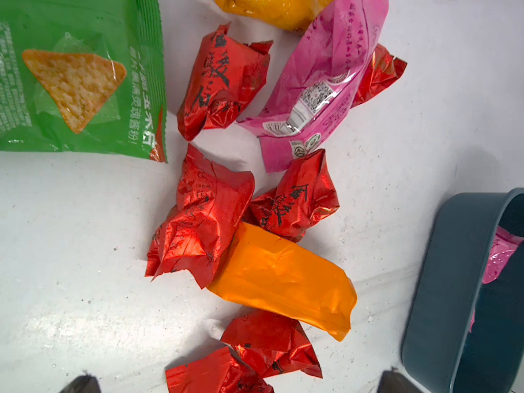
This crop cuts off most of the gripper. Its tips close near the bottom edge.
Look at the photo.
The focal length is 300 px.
- How far ahead of the fingertips is the red tea bag located at (216,387), measured along the gripper's pointing direction?
[a] 25.4cm
[b] 7.6cm
[c] 13.9cm
[d] 4.2cm
- [b] 7.6cm
- does the gripper need to shift right to line up with the large green snack bag located at (10,45)
[a] No
[b] Yes
- [a] No
- For alignment with the red tea bag located at (216,387), what lateral step should the arm take?
- 0.5cm left
- Give the straight-line distance between the orange packet located at (273,277) and the tool tip.
[a] 28.1cm
[b] 18.6cm
[c] 12.4cm
- [c] 12.4cm
- Is the large green snack bag located at (10,45) beyond where the jaws end up after a 4cm advance along their pointing direction?
[a] No
[b] Yes
- [b] Yes
- For alignment with the red tea bag located at (216,387), how much vertical motion in the tool frame does the gripper need?
[a] 11.3cm down
[b] 11.3cm up
- [a] 11.3cm down
